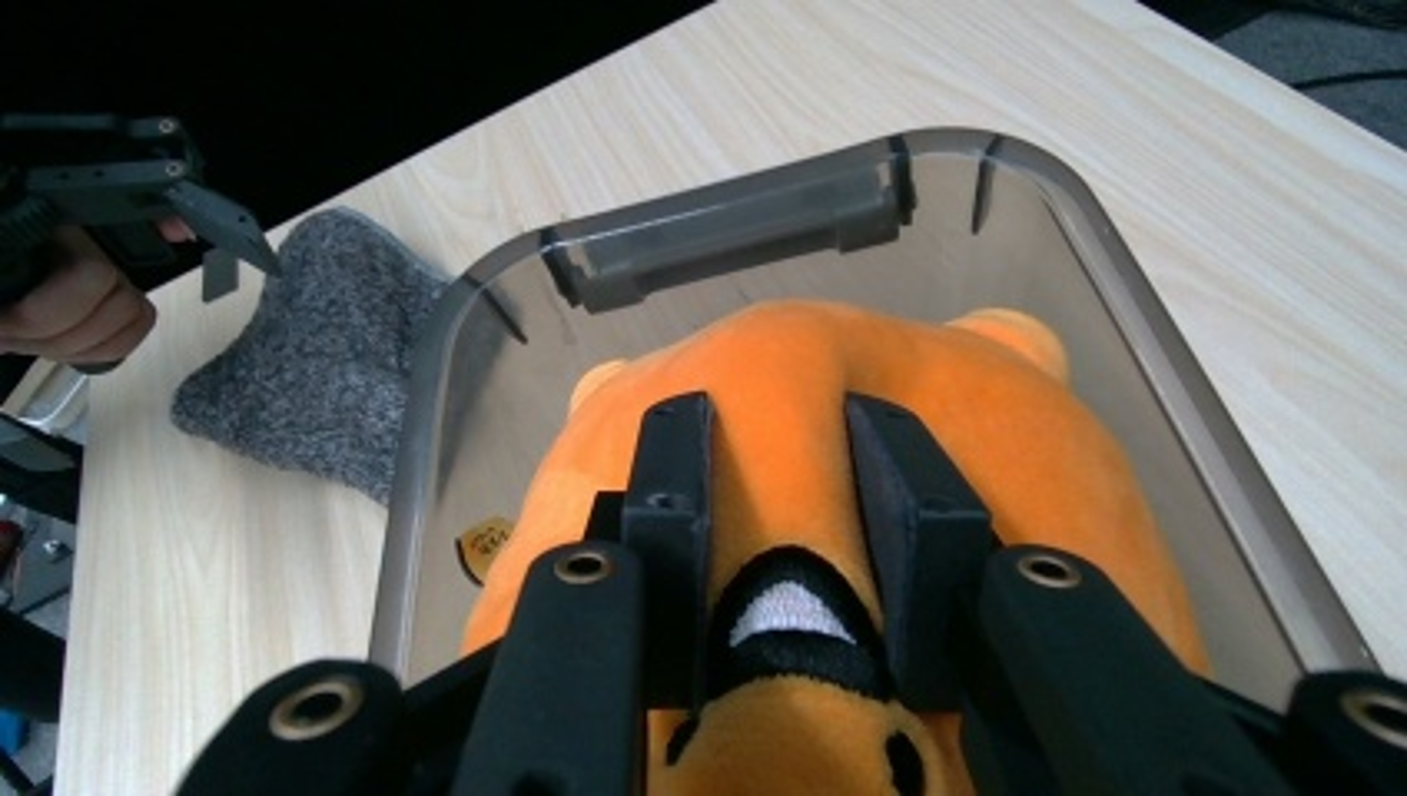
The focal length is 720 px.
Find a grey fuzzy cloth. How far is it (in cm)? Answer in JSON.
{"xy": [296, 399], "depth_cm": 31.8}
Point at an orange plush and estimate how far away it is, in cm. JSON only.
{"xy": [794, 731], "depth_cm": 6.8}
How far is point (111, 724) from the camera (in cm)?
29.7
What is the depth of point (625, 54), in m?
0.456
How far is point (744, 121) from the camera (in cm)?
39.7
